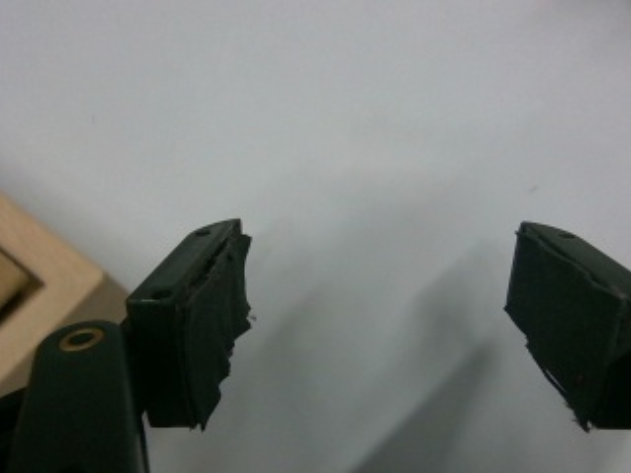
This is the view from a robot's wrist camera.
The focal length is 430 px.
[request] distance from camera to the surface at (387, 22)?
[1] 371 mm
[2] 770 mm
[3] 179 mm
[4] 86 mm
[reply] 3
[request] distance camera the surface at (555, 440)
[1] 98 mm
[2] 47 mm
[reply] 1
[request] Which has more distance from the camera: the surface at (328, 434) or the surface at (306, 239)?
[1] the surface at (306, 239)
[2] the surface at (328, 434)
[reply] 1
